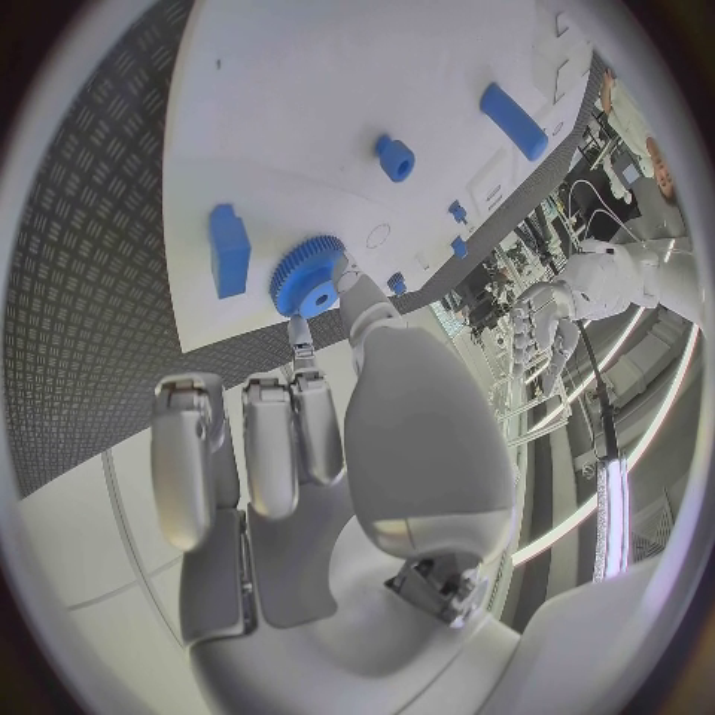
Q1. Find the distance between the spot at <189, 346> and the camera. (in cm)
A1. ~11.6 centimetres

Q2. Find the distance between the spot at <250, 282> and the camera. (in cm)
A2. ~11.1 centimetres

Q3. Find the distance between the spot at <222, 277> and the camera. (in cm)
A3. ~6.4 centimetres

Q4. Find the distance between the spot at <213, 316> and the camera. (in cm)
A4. ~11.3 centimetres

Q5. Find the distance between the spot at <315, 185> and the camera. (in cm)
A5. ~8.3 centimetres

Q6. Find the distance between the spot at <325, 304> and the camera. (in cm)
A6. ~14.8 centimetres

